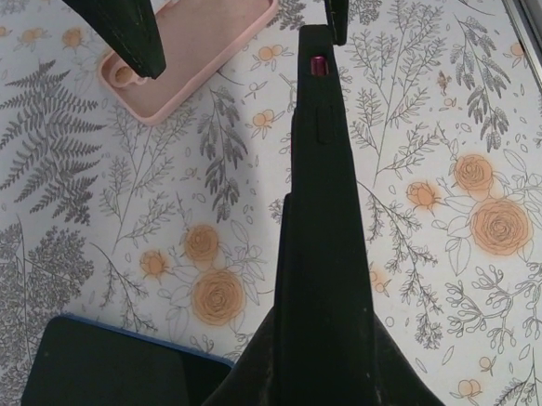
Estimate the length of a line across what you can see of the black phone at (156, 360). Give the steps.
True size ≈ 13.9 cm
Opposite edges: (33, 360), (225, 360)
Apparent size = 225 - 33 = 192 px
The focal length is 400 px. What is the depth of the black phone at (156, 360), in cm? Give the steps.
Distance = focal length * true size / apparent size = 400 * 13.9 / 192 = 29.0 cm
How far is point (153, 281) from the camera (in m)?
0.296
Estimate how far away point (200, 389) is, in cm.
26.7
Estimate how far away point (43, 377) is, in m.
0.279
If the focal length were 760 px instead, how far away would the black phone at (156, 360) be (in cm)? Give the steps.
Distance = focal length * true size / apparent size = 760 * 13.9 / 192 = 55.0 cm
